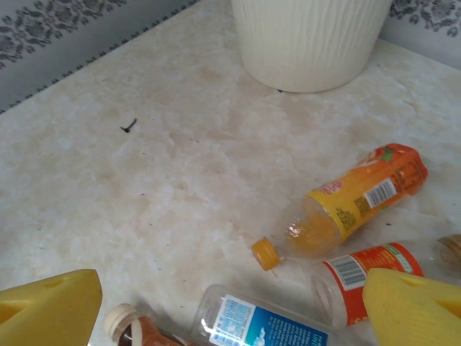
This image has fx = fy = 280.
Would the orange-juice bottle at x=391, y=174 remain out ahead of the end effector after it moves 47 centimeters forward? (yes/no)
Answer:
No
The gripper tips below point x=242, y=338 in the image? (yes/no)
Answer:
No
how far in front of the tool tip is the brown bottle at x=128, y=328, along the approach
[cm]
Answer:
About 10.8 centimeters
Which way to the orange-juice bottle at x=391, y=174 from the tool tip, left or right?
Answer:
Right
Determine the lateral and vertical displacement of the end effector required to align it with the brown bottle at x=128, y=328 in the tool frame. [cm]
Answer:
Left 9.6 centimeters and down 17.2 centimeters
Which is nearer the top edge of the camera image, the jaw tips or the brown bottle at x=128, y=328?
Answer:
The jaw tips
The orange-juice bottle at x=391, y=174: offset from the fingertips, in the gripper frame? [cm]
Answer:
Right 16.6 centimeters, down 5.3 centimeters and forward 19.3 centimeters
